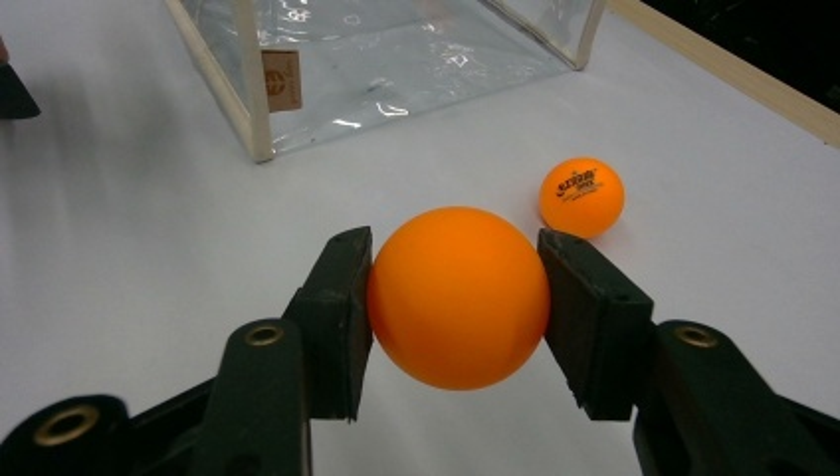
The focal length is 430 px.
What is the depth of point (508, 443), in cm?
15.9
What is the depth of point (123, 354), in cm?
16.6
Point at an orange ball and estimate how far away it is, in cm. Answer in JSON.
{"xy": [581, 193], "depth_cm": 19.6}
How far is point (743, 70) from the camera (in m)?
0.390
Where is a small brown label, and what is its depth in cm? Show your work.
Pixel: (282, 62)
Edges: (279, 51), (285, 110)
Size in pixels = sqrt((285 - 279)^2 + (110 - 51)^2) = 59 px
Actual size ≈ 2.9 cm
Distance from the camera = focal length * actual size / size in pixels = 430 * 2.9 / 59 = 21.1 cm
